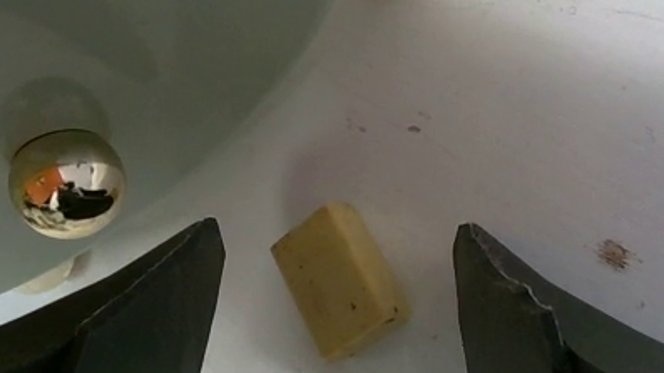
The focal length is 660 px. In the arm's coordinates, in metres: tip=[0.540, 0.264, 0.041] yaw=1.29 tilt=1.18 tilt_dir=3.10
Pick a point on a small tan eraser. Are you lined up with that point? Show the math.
Small tan eraser: pixel (352, 300)
Spot straight below the gripper: (351, 242)
Offset right in the picture ≈ 0.001 m
Offset up in the picture ≈ -0.013 m
Picture right, in the arm's axes = (cos(yaw), sin(yaw)) = (cos(1.29), sin(1.29)) = (0.277, 0.961)
Picture up, in the arm's axes = (-sin(yaw), cos(yaw)) = (-0.961, 0.277)
Move = offset right * picture right + offset up * picture up = 0.001 * (0.277, 0.961) + (-0.013) * (-0.961, 0.277) = (0.013, -0.003) m
Target = tip + move = (0.540, 0.264) + (0.013, -0.003) = (0.553, 0.261) m
Distance to move = sqrt(0.013^2 + (-0.003)^2) = 0.013 m
Lined up (within 0.02 m)? 0.013 < 0.02, so yes
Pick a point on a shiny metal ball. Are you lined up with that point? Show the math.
Shiny metal ball: pixel (66, 178)
Spot straight below the gripper: (351, 242)
Offset right in the picture ≈ -0.014 m
Offset up in the picture ≈ 0.004 m
Picture right, in the arm's axes = (cos(yaw), sin(yaw)) = (cos(1.29), sin(1.29)) = (0.277, 0.961)
Picture up, in the arm's axes = (-sin(yaw), cos(yaw)) = (-0.961, 0.277)
Move = offset right * picture right + offset up * picture up = -0.014 * (0.277, 0.961) + 0.004 * (-0.961, 0.277) = (-0.008, -0.012) m
Target = tip + move = (0.540, 0.264) + (-0.008, -0.012) = (0.532, 0.252) m
Distance to move = sqrt((-0.008)^2 + (-0.012)^2) = 0.014 m
Lined up (within 0.02 m)? 0.014 < 0.02, so yes
